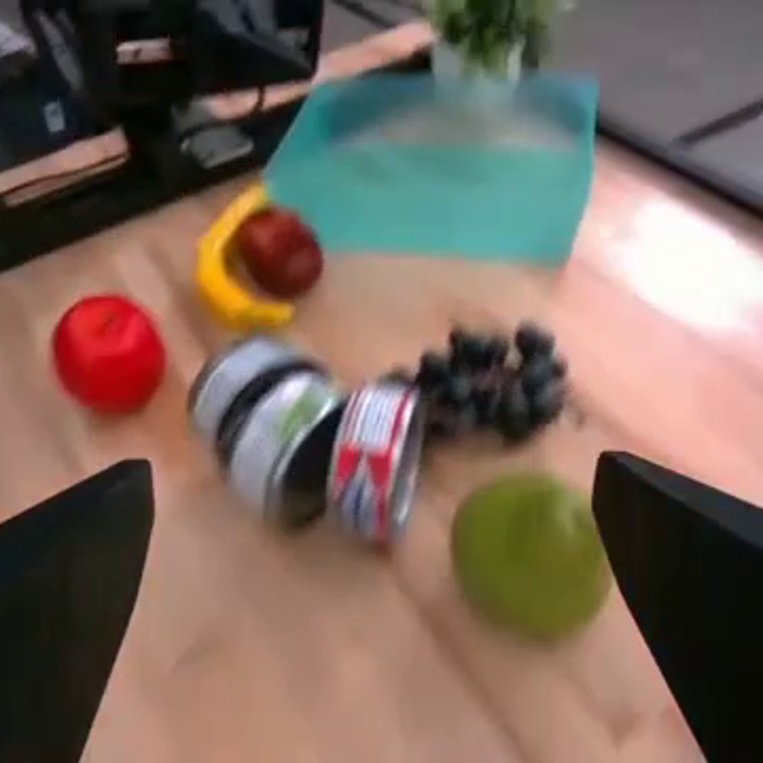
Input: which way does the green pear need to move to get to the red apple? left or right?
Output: left
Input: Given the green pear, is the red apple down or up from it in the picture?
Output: up
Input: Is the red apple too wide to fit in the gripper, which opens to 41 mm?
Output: yes
